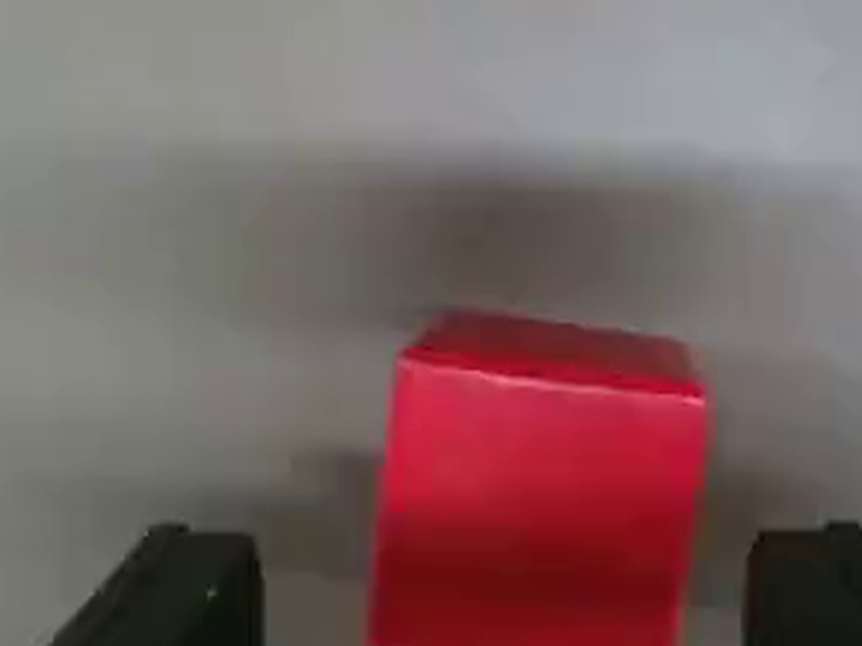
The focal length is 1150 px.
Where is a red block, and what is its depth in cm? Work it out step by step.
Position in the image: (546, 463)
Endpoints: (385, 474), (695, 518)
Size in pixels = sqrt((695 - 385)**2 + (518 - 474)**2) = 313 px
Real size ~ 4.8 cm
Depth = focal length * real size / size in pixels = 1150 * 4.8 / 313 = 17.6 cm
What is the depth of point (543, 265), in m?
0.221
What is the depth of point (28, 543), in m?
0.225
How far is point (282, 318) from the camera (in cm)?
22.3
